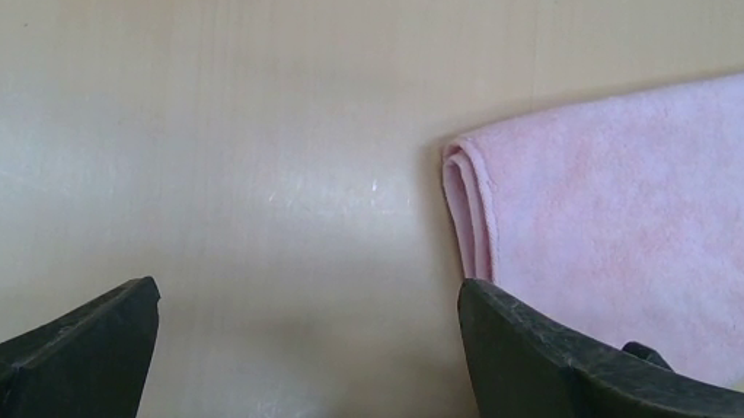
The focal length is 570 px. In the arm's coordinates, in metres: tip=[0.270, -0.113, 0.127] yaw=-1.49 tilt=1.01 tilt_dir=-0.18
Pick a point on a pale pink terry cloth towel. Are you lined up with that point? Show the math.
Pale pink terry cloth towel: at (632, 216)
Where the gripper would land, going straight down: (223, 281)
Offset right in the picture ≈ 0.237 m
Offset up in the picture ≈ 0.034 m
Picture right, in the arm's axes = (cos(yaw), sin(yaw)) = (cos(-1.49), sin(-1.49)) = (0.081, -0.997)
Picture up, in the arm's axes = (-sin(yaw), cos(yaw)) = (0.997, 0.081)
Move = offset right × picture right + offset up × picture up = 0.237 × (0.081, -0.997) + 0.034 × (0.997, 0.081) = (0.053, -0.234) m
Target = tip + move = (0.270, -0.113) + (0.053, -0.234) = (0.323, -0.347) m
Distance to move = √(0.053² + (-0.234)²) = 0.240 m
Lined up (within 0.02 m)? 0.240 ≥ 0.02, so no
